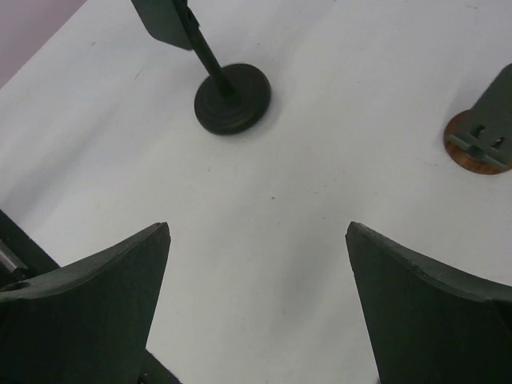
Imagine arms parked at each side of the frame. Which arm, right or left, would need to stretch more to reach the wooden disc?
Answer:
left
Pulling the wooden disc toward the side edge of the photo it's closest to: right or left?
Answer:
right
